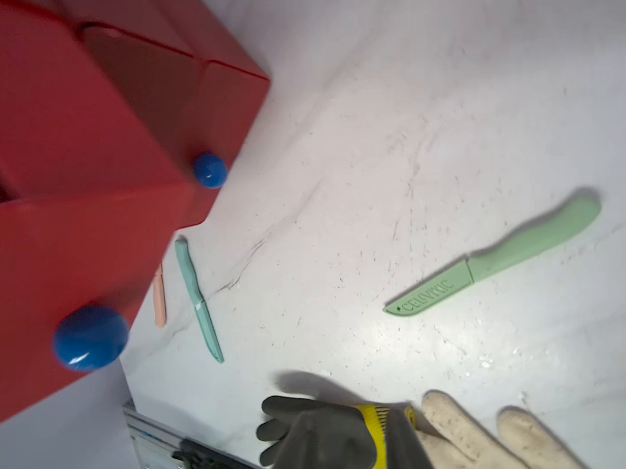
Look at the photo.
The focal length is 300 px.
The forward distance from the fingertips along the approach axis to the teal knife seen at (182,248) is three hundred two millimetres.
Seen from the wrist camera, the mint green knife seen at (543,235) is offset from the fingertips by one hundred thirty-five millimetres to the right.
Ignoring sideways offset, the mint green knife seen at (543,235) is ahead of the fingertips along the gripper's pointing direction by one hundred thirty-one millimetres.
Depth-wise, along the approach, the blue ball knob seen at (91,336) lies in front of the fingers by fifty millimetres.
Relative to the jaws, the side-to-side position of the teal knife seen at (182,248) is two hundred twenty-nine millimetres to the left.
